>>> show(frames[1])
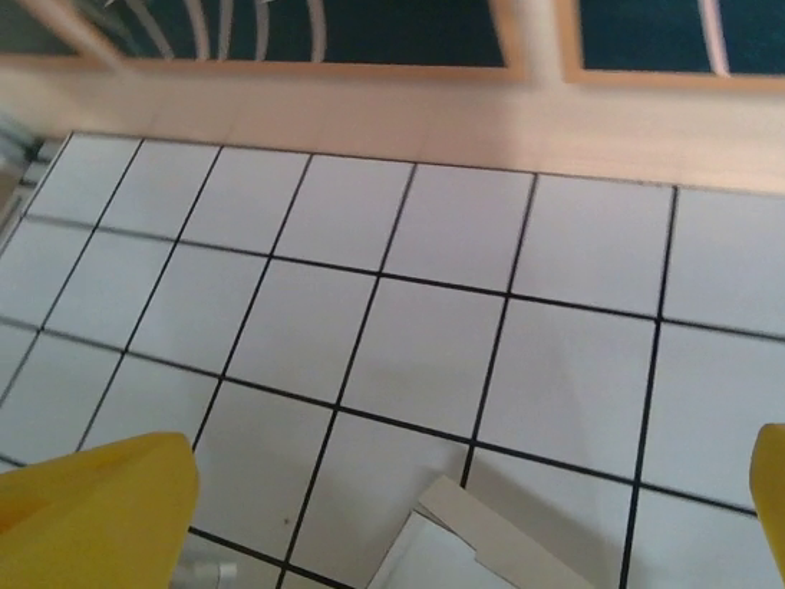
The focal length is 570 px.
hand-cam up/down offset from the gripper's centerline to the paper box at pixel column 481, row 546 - Down: 0.231 m
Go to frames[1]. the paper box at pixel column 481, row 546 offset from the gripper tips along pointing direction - 0.151 m
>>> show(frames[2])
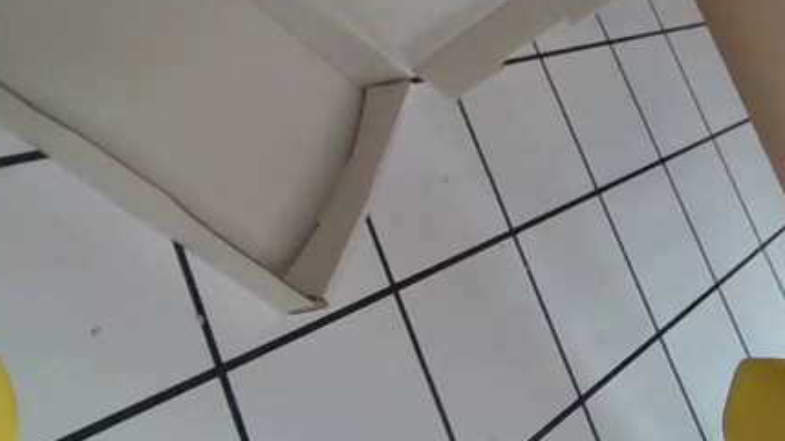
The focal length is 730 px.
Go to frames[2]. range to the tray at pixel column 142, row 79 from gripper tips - 0.240 m
